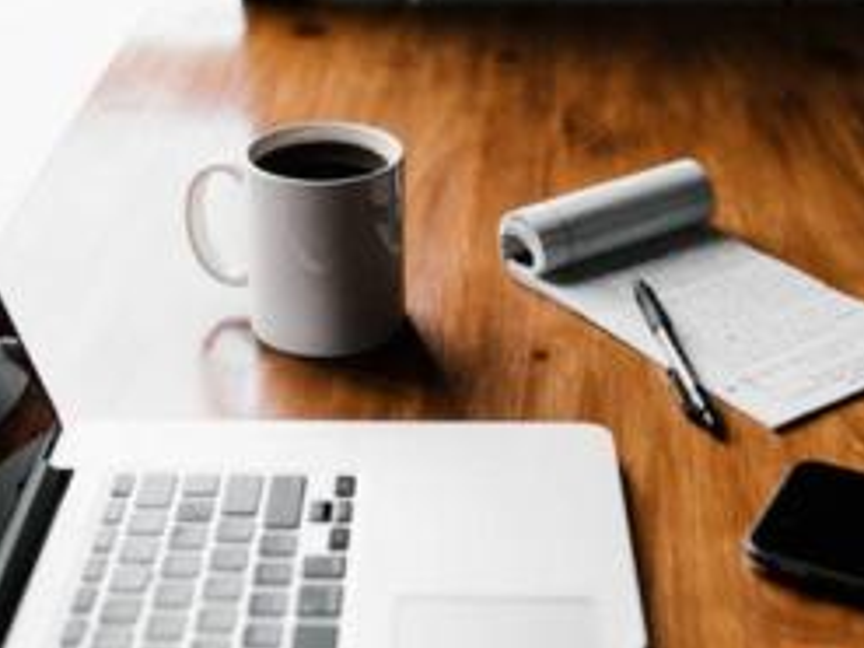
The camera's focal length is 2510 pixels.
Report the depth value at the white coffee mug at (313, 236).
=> ~972 millimeters.
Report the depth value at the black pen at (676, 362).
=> ~993 millimeters.
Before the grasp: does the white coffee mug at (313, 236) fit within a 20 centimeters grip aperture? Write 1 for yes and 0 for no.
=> 1
